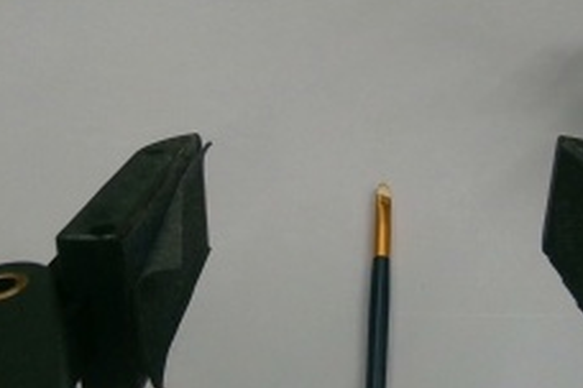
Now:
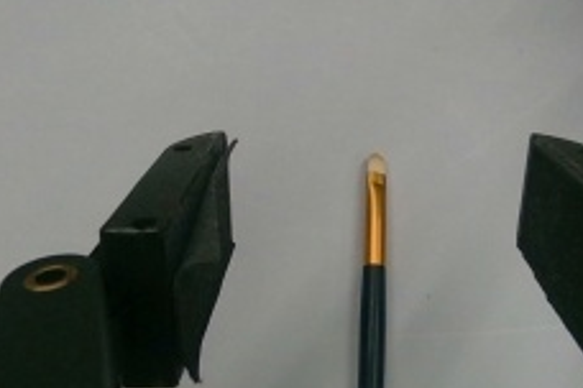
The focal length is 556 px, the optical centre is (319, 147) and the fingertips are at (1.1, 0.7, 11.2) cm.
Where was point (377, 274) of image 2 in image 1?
[382, 269]
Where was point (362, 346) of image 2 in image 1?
[369, 338]
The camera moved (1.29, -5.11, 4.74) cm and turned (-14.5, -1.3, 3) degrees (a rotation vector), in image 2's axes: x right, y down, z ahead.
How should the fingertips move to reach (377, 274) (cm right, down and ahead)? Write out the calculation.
In image 1: (382, 269)
Lens distortion: small
Corrected for the turn = (382, 269) rotated by (14.5, 1.3, -3) degrees = (396, 123)
Parallax in y = 123 - 274 = -151 px
Pixels from centre = 123 - 147 = -24 px
Depth = (focal length * move down - pixels from centre * move ahead) / parallax = (556 * (-5.11) - (-24) * 4.74) / (-151) = (-2841.16 - (-113.76)) / (-151) = -2727.4 / (-151) = 18.1 cm
Right of the camera = (x - centre x) * depth / focal length = (377 - 319) * 18.1 / 556 = 1.9 cm
Down from the camera = (y - centre y) * depth / focal length = (274 - 147) * 18.1 / 556 = 4.1 cm
Offset = (right, down, depth) - fingertips = (1.9, 4.1, 18.1) - (1.1, 0.7, 11.2) = (0.8, 3.4, 6.9) cm
Between the fingers? no
